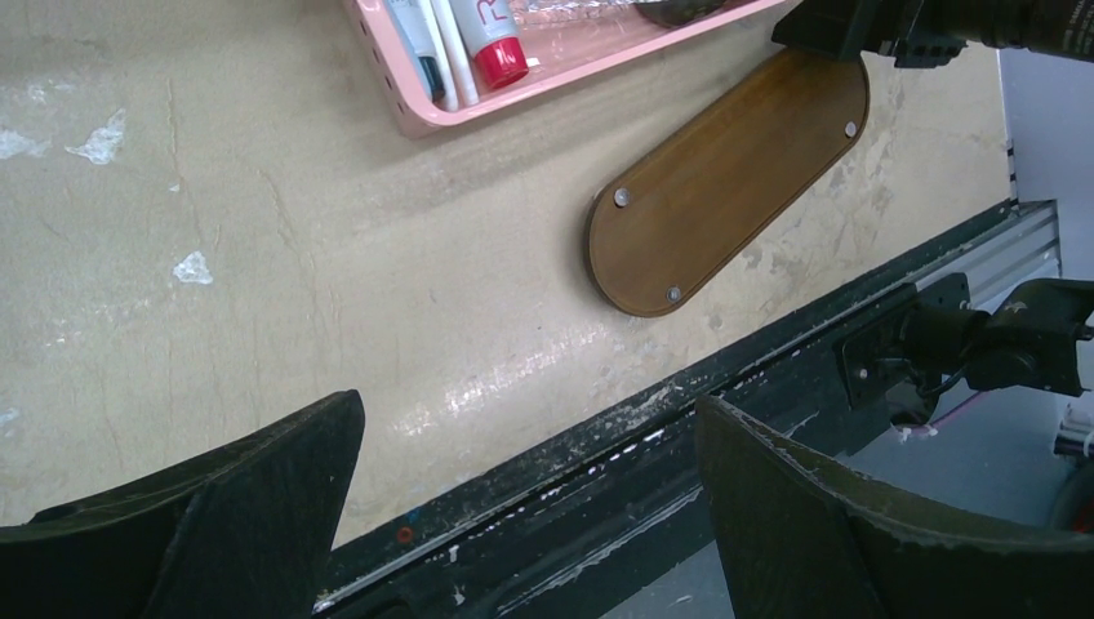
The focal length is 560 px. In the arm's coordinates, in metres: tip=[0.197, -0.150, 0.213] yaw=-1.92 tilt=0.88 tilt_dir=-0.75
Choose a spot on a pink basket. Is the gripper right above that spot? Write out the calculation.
Pink basket: pixel (579, 48)
Spot straight below the gripper: (395, 335)
Gap right in the image ≈ 0.121 m
Gap up in the image ≈ 0.191 m
Image right, in the arm's axes = (cos(yaw), sin(yaw)) = (cos(-1.92), sin(-1.92)) = (-0.342, -0.940)
Image up, in the arm's axes = (-sin(yaw), cos(yaw)) = (0.940, -0.342)
Move = gap right * image right + gap up * image up = 0.121 * (-0.342, -0.940) + 0.191 * (0.940, -0.342) = (0.138, -0.179) m
New position = tip + move = (0.197, -0.150) + (0.138, -0.179) = (0.335, -0.329) m
Length of the move = sqrt(0.138^2 + (-0.179)^2) = 0.226 m
Lined up (within 0.02 m)? 0.226 >= 0.02, so no
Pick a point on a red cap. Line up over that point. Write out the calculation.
Red cap: pixel (503, 65)
Spot straight below the gripper: (395, 335)
Gap right in the image ≈ 0.055 m
Gap up in the image ≈ 0.157 m
Image right, in the arm's axes = (cos(yaw), sin(yaw)) = (cos(-1.92), sin(-1.92)) = (-0.342, -0.940)
Image up, in the arm's axes = (-sin(yaw), cos(yaw)) = (0.940, -0.342)
Move = gap right * image right + gap up * image up = 0.055 * (-0.342, -0.940) + 0.157 * (0.940, -0.342) = (0.129, -0.105) m
New position = tip + move = (0.197, -0.150) + (0.129, -0.105) = (0.326, -0.255) m
Length of the move = sqrt(0.129^2 + (-0.105)^2) = 0.166 m
Lined up before moving (within 0.02 m)? 0.166 >= 0.02, so no
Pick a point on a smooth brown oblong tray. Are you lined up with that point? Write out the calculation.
Smooth brown oblong tray: pixel (712, 186)
Spot straight below the gripper: (395, 335)
Gap right in the image ≈ 0.222 m
Gap up in the image ≈ 0.104 m
Image right, in the arm's axes = (cos(yaw), sin(yaw)) = (cos(-1.92), sin(-1.92)) = (-0.342, -0.940)
Image up, in the arm's axes = (-sin(yaw), cos(yaw)) = (0.940, -0.342)
Move = gap right * image right + gap up * image up = 0.222 * (-0.342, -0.940) + 0.104 * (0.940, -0.342) = (0.022, -0.244) m
New position = tip + move = (0.197, -0.150) + (0.022, -0.244) = (0.219, -0.394) m
Length of the move = sqrt(0.022^2 + (-0.244)^2) = 0.245 m
Lined up (within 0.02 m)? 0.245 >= 0.02, so no
